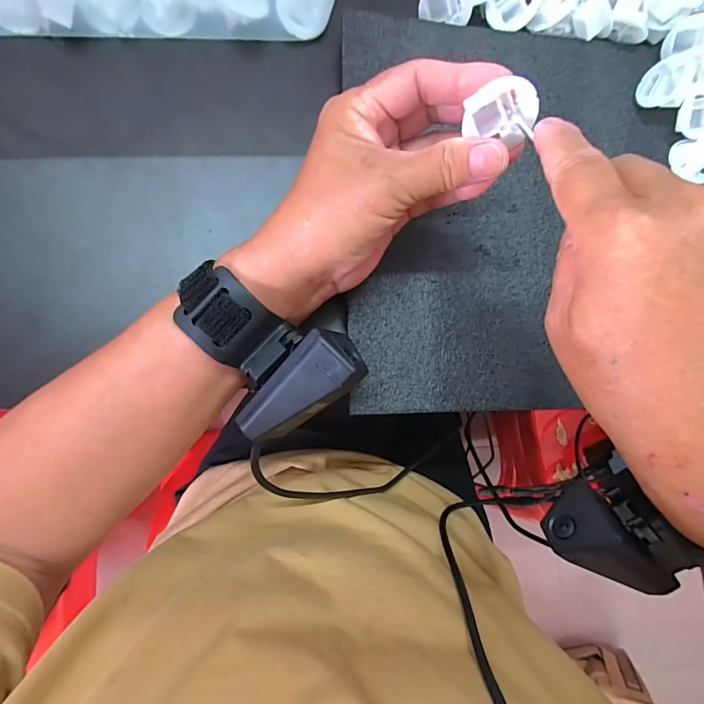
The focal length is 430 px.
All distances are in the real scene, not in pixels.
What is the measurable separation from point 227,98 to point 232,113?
1.0 centimetres

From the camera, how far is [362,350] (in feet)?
0.856

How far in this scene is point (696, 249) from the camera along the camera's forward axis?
5.16 inches

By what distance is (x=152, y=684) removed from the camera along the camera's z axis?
16.0cm

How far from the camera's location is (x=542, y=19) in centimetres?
29.2

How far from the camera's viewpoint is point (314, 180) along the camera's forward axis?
0.205 meters

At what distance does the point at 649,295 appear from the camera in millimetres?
137

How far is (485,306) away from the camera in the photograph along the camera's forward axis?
0.916 ft

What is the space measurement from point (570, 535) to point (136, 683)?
0.608 feet

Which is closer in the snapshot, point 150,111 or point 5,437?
point 5,437

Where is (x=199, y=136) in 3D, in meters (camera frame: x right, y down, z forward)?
(-0.096, -0.136, 0.281)

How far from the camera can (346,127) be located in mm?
207

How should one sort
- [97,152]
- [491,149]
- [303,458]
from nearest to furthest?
1. [491,149]
2. [97,152]
3. [303,458]

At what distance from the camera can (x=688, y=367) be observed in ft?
0.448

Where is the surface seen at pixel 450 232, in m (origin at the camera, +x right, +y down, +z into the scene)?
(0.064, -0.077, 0.281)

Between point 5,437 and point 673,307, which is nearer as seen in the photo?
point 673,307

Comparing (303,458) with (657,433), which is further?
(303,458)

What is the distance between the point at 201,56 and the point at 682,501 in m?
0.349

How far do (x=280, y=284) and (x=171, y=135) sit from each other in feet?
0.483

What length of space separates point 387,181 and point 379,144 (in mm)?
25

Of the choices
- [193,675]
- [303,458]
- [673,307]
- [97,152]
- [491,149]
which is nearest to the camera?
[673,307]

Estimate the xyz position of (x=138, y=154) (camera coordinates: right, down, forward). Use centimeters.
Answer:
(-13.2, -12.2, 27.6)

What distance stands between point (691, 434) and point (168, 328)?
21.5 centimetres
